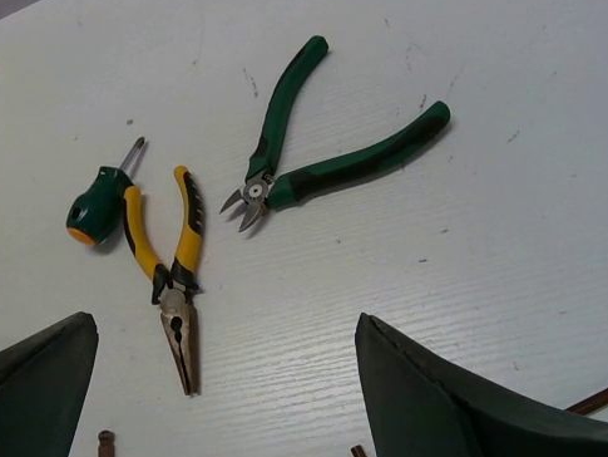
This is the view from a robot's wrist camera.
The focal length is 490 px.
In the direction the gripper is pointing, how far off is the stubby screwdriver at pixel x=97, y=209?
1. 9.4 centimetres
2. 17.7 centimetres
2

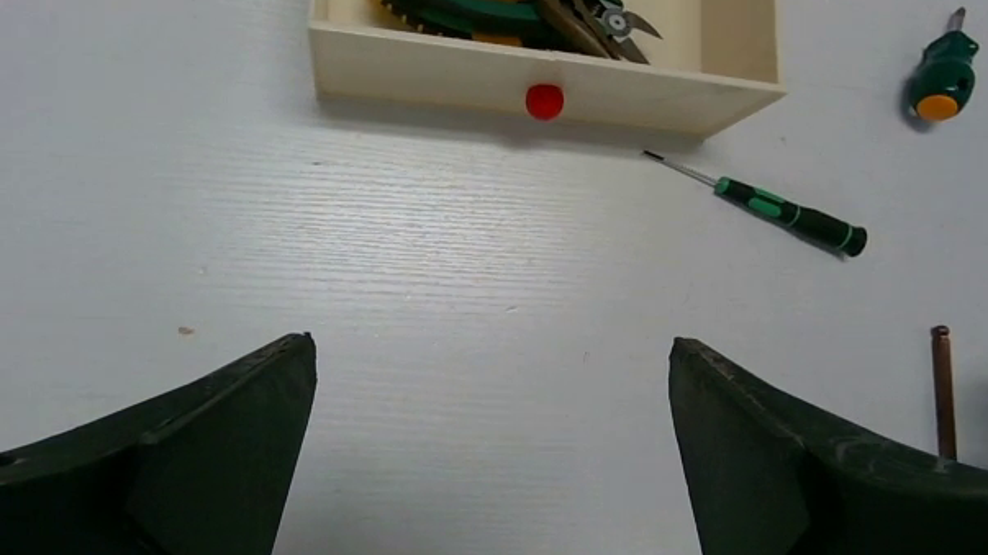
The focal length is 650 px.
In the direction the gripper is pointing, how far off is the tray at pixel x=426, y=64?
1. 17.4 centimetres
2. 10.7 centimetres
1

